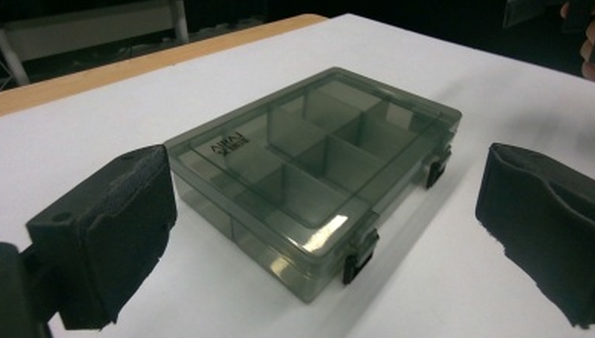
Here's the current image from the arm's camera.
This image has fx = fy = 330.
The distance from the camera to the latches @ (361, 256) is 18.1 centimetres.
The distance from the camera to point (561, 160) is 31.3 centimetres.
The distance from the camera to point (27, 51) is 135.9 centimetres.
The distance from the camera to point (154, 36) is 178.2 centimetres.
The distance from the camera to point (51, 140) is 28.7 centimetres.
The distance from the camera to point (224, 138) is 23.1 centimetres.
